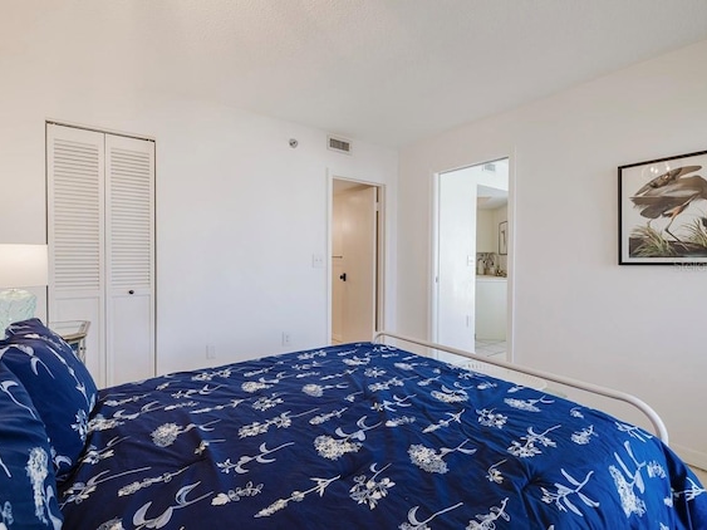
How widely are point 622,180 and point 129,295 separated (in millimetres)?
3664

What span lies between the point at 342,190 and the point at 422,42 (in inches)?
108

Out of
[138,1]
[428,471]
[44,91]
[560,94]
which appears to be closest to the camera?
[428,471]

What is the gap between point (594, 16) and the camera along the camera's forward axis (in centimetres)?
203

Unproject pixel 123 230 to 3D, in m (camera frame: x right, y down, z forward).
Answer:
(-1.75, -0.26, 2.66)

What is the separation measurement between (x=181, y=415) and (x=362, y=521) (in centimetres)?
78

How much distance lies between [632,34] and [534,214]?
1284 mm

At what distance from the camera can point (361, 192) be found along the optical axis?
4.55 metres

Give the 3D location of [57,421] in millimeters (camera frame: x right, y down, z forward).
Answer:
(-818, 431, 954)

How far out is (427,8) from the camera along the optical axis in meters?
1.93

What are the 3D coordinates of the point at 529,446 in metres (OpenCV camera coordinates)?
(0.52, 0.54, 1.10)

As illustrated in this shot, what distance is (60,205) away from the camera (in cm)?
242

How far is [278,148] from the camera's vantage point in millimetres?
3400

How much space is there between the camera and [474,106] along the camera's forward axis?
10.3ft

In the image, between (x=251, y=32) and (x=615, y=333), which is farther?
(x=615, y=333)

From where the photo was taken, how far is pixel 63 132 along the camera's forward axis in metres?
2.43

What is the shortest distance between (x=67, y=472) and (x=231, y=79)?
2.59 metres

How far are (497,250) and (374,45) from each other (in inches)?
196

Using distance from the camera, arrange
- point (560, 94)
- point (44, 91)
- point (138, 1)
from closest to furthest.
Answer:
point (138, 1)
point (44, 91)
point (560, 94)

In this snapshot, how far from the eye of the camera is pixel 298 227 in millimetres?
3555

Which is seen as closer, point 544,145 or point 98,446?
point 98,446

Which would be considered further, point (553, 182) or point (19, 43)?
point (553, 182)

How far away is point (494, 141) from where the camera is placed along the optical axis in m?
3.35
